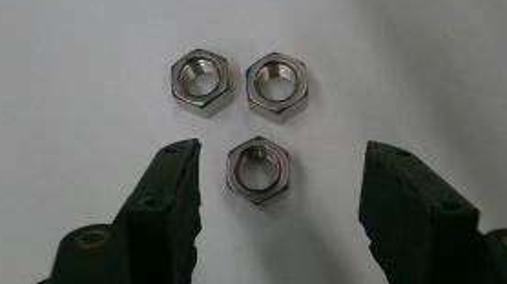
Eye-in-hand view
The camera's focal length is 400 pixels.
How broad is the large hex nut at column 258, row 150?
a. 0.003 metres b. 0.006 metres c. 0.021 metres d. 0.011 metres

c.

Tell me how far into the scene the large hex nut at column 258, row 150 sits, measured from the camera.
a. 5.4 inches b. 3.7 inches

a.

